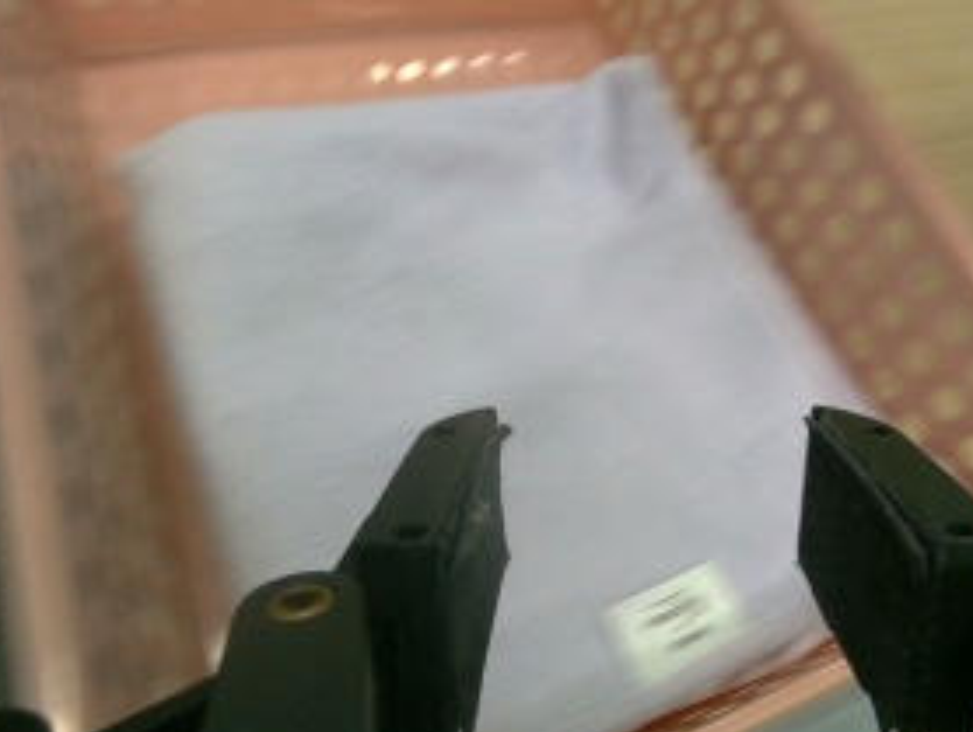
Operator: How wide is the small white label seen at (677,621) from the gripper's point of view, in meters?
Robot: 0.021m.
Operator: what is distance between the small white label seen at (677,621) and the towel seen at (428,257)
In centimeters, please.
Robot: 12.3cm.
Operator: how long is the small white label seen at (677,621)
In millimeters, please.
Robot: 34mm.
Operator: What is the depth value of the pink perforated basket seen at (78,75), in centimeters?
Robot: 25.5cm.
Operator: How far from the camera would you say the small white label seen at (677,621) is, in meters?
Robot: 0.193m.
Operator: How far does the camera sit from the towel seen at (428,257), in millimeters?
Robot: 221mm.
